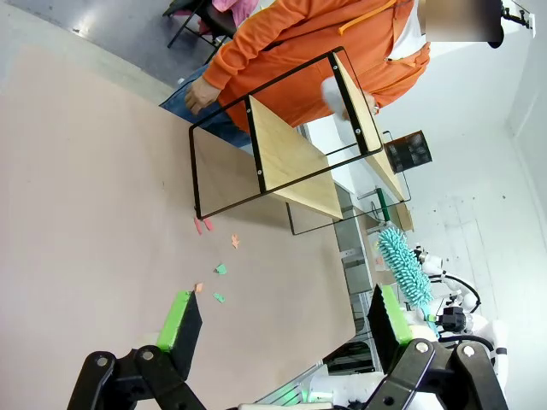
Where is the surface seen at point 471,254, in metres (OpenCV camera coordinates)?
(1.716, 0.308, 2.393)

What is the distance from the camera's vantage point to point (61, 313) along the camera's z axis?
0.285m

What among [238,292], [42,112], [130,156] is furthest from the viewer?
[238,292]

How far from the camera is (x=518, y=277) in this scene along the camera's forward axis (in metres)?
2.124

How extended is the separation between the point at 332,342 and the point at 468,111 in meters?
2.596

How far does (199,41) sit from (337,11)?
6.964ft

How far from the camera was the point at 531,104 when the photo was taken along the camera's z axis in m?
1.978

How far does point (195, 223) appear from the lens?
0.547 metres

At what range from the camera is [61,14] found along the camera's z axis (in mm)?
1020

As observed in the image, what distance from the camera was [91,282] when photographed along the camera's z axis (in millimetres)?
335

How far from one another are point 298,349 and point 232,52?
27.81 inches

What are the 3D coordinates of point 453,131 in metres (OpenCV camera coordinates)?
(1.729, -0.884, 2.659)

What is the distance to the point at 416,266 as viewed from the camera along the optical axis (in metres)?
0.873

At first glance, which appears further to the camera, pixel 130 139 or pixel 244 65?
pixel 244 65

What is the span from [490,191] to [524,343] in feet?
4.756

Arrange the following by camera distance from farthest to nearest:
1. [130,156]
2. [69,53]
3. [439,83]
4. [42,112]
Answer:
[439,83]
[69,53]
[130,156]
[42,112]

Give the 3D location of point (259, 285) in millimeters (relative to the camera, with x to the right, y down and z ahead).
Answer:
(-45, 143, 667)

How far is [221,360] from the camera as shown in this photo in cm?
49.0

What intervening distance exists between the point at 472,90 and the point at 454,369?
287.3 centimetres

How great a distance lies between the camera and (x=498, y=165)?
8.090 feet

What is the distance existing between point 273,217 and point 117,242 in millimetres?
479

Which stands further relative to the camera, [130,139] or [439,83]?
[439,83]

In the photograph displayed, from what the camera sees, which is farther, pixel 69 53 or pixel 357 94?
pixel 69 53
